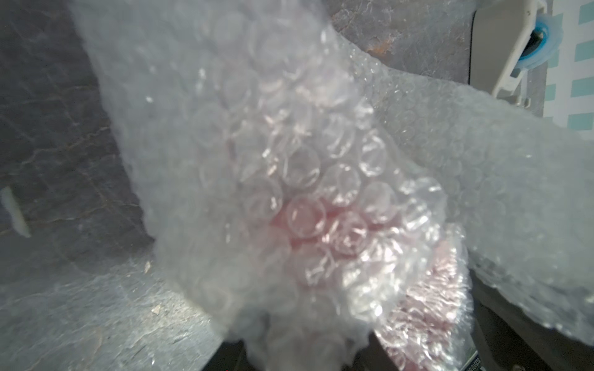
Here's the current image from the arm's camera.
For this image, is pixel <171, 351> less than 70 millimetres away from the camera?
Answer: Nope
For this image, is pixel <334, 282> less than 40 millimetres away from the camera?
Answer: Nope
For this image, is pixel <165, 317> less than 200 millimetres away from the camera?
Answer: Yep
For this image, is pixel <150, 328> less than 89 millimetres away from the camera?
Answer: Nope
